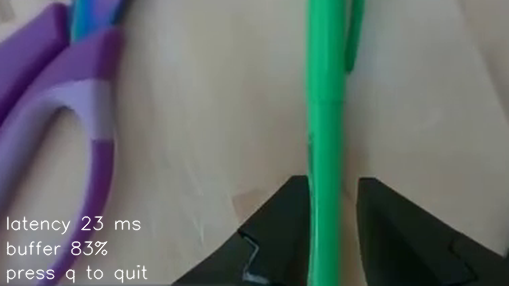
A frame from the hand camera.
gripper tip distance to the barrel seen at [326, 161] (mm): 19
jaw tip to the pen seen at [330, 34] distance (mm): 48
